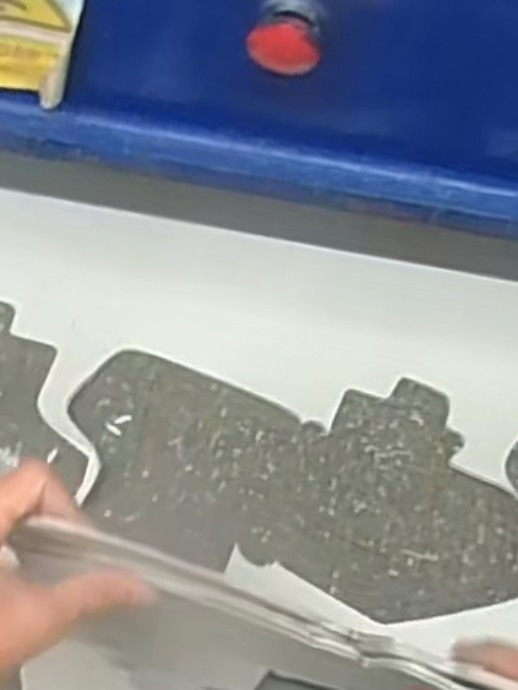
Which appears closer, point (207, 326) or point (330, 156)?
point (330, 156)

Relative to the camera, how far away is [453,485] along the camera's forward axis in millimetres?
668

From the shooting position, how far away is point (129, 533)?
65.1 centimetres

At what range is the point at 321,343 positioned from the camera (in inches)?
27.86

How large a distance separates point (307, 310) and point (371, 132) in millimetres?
156

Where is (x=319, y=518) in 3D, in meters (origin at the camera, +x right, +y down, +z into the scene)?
(0.040, 0.116, 0.657)

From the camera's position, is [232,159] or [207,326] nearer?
[232,159]

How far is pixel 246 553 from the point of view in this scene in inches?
25.38

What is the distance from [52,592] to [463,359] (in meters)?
0.36

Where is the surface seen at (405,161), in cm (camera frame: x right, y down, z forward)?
(9.3, -11.7, 62.7)

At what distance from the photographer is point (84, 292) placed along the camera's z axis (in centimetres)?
71.7

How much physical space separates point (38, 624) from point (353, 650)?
152 mm

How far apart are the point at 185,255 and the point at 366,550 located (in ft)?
0.84

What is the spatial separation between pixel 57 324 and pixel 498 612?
0.36m

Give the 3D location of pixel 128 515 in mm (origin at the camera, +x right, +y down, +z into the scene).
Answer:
(-88, 115, 655)

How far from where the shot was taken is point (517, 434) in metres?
0.68

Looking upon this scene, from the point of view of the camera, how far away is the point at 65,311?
70.9 cm

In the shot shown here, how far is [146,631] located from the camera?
601 millimetres

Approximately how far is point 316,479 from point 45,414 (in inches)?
7.59

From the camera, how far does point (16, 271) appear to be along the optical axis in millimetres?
719
